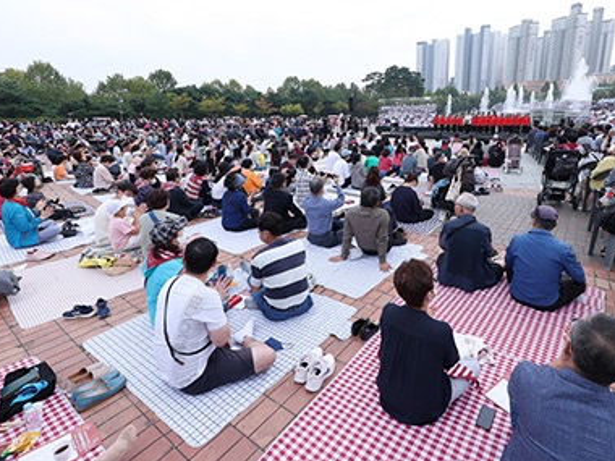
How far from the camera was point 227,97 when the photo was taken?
178 feet

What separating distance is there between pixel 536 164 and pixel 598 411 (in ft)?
47.8

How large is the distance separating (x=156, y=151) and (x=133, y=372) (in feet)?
42.6

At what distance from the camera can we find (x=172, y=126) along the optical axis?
33.8m

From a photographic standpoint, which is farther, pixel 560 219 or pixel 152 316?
pixel 560 219

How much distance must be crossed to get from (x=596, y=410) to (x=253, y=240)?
5.72 m

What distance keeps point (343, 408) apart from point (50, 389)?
2.30 m

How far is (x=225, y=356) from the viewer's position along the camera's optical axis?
122 inches

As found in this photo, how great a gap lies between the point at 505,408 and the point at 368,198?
290 centimetres

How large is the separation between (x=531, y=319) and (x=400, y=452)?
2.18 m

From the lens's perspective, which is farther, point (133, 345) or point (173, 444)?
point (133, 345)

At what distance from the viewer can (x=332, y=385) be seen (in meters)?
3.02

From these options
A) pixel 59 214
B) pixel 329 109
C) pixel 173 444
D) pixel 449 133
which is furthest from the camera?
pixel 329 109

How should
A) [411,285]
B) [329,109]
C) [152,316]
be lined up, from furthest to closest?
[329,109] → [152,316] → [411,285]

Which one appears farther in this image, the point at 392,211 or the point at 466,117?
the point at 466,117

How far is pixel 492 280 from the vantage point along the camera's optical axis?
4.26 metres

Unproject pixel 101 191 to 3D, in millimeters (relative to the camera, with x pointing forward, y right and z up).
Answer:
(11187, -5375, 1030)

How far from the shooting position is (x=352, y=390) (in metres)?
2.94

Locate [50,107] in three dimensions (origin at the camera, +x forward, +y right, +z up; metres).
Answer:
(46.66, -27.38, 13.41)

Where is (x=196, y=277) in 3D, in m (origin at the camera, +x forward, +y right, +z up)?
(2.76, -0.73, -0.32)

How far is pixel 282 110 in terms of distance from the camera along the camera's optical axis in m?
54.9

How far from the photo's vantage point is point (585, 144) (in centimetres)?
948

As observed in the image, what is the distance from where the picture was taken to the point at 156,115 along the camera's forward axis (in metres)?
50.2
